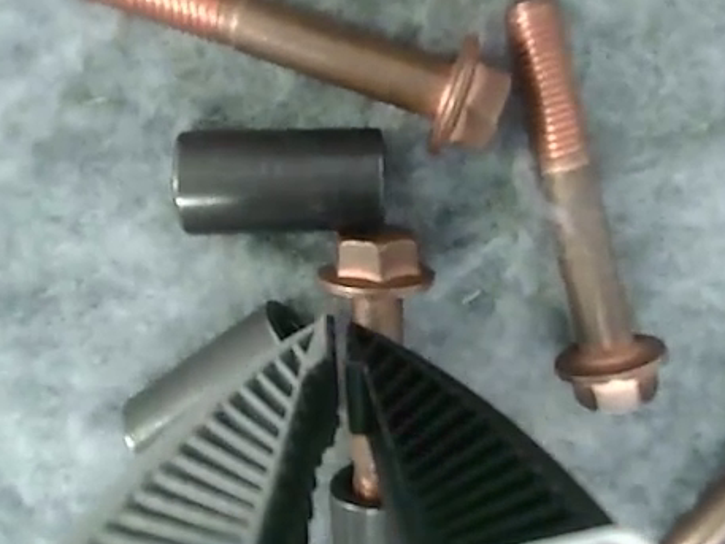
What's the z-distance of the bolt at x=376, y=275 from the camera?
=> About 0.12 metres from the camera.
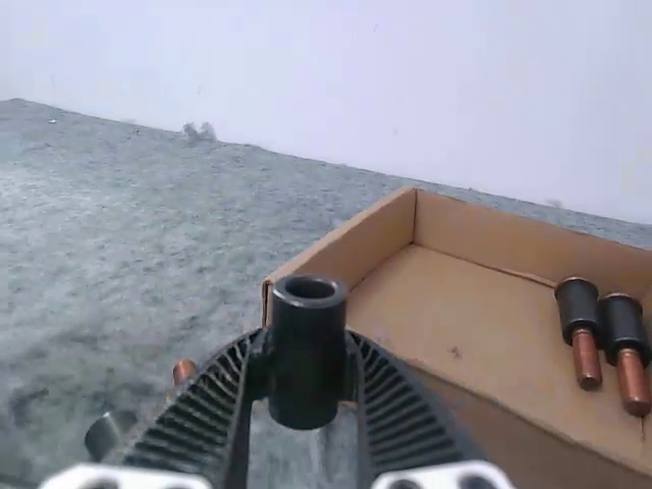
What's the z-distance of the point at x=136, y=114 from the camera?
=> About 0.55 metres from the camera.
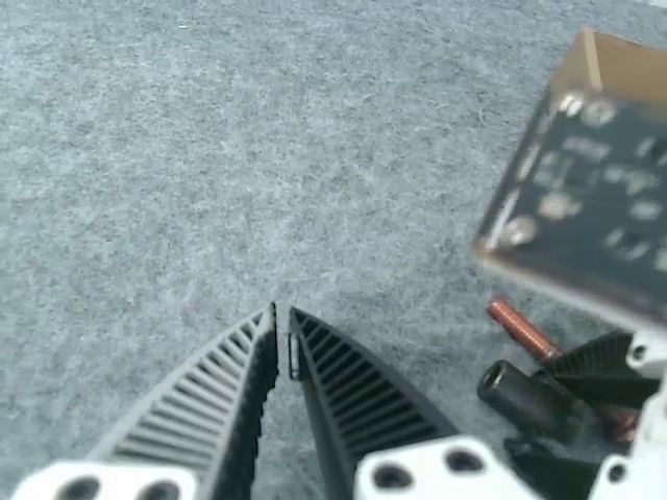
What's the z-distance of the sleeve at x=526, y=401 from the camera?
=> About 0.16 metres from the camera.
